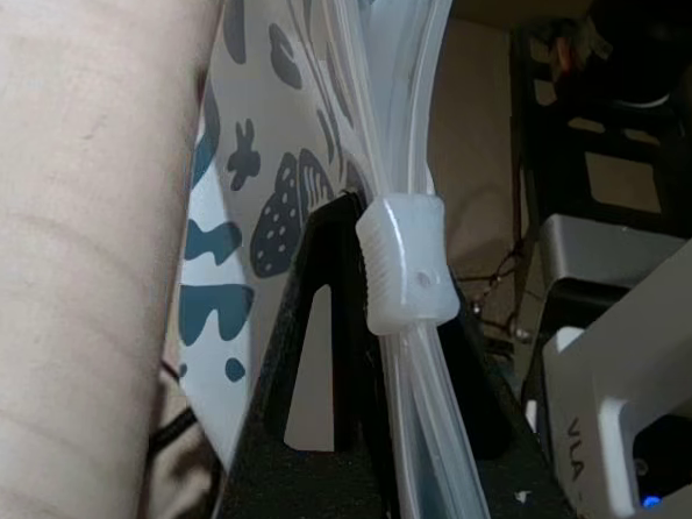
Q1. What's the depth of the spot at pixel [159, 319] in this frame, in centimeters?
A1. 21.6

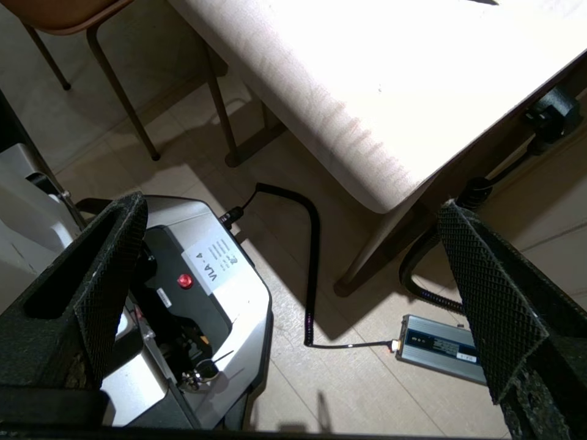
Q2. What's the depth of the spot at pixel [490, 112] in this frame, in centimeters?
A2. 27.7

